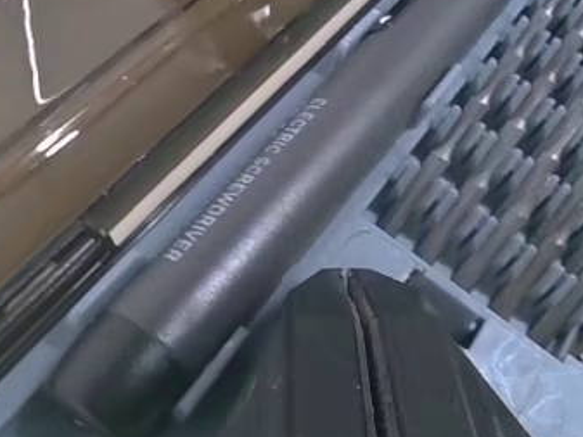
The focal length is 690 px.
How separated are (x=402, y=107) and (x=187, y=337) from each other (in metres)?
0.068

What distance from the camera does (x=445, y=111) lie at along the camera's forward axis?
14.5 centimetres

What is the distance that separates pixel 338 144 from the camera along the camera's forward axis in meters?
0.126

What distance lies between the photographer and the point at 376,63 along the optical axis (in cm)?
13.6

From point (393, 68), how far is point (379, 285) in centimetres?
5.7

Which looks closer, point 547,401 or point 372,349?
point 372,349

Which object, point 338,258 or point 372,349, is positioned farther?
point 338,258

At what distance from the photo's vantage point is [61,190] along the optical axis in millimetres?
112

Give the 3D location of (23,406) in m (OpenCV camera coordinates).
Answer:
(-0.040, 0.029, 0.101)

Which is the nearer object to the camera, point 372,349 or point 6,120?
point 372,349

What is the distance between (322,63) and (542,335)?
0.210 feet

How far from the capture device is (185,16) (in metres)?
0.139

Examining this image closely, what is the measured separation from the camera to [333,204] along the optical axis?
0.417 feet

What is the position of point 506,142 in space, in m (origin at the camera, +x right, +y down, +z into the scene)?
(0.044, -0.016, 0.141)

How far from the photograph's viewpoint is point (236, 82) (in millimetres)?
128

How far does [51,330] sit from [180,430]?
0.025 meters

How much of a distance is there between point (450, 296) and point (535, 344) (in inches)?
0.66

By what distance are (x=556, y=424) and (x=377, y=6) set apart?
85 millimetres

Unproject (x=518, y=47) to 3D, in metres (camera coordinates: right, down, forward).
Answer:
(0.053, -0.040, 0.161)

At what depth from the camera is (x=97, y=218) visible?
4.15 inches

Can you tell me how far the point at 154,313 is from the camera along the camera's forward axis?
99 millimetres
